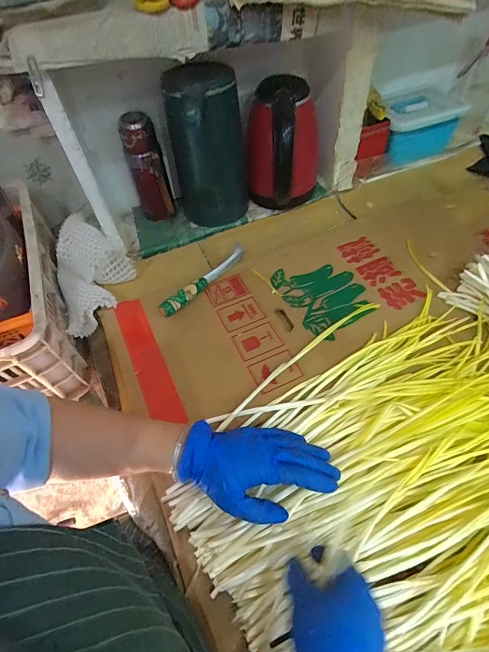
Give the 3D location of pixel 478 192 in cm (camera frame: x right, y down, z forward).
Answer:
(50.9, -29.0, 75.2)

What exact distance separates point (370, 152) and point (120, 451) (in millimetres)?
751

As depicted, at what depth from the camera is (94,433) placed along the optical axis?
14.18 inches

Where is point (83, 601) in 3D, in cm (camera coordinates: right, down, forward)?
(-7.9, 13.6, 17.0)

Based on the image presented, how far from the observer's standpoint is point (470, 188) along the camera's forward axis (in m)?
0.768

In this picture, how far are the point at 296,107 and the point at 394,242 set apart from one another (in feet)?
0.997

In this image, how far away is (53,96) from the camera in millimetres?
440

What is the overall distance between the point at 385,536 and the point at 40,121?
760mm

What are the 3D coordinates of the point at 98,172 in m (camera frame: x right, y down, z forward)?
(-0.302, -0.318, 0.716)

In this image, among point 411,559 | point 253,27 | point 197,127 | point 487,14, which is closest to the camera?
point 411,559

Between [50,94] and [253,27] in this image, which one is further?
[253,27]

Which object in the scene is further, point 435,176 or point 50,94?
point 435,176

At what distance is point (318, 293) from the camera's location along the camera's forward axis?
1.954 ft

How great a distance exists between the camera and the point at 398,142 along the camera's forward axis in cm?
75.1

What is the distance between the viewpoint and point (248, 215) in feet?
2.381

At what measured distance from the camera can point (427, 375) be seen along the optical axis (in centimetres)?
48.2

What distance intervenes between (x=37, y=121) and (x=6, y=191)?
0.148 meters

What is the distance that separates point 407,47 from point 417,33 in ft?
0.091

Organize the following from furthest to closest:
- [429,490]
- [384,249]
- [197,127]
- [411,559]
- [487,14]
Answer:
[487,14] > [384,249] > [197,127] > [429,490] > [411,559]

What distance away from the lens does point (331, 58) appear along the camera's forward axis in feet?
2.117

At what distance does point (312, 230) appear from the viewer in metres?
0.702

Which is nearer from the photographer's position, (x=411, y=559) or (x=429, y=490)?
(x=411, y=559)

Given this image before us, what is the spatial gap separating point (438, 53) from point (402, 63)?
0.083 metres
